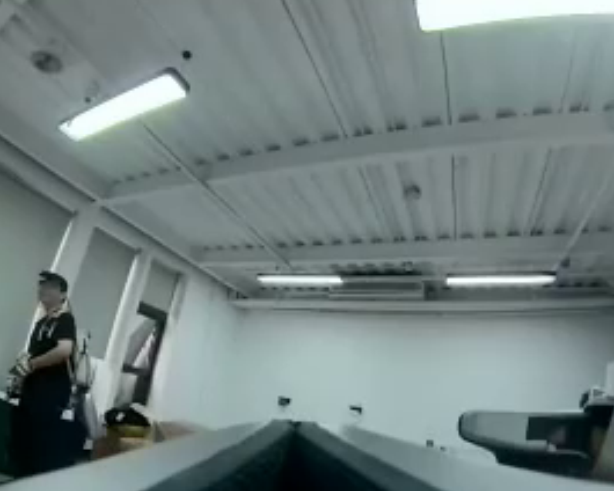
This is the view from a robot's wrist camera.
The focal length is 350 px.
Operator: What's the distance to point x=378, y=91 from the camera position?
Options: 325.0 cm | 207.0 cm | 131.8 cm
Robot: 207.0 cm
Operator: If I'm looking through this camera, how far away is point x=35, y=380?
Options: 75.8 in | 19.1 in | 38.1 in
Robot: 75.8 in
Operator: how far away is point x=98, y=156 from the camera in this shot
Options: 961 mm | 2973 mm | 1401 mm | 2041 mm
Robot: 2973 mm
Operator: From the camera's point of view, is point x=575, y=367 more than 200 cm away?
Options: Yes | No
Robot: Yes
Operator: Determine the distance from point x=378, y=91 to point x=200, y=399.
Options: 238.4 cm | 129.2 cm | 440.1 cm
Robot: 440.1 cm
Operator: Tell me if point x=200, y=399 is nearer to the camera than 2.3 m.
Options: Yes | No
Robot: No
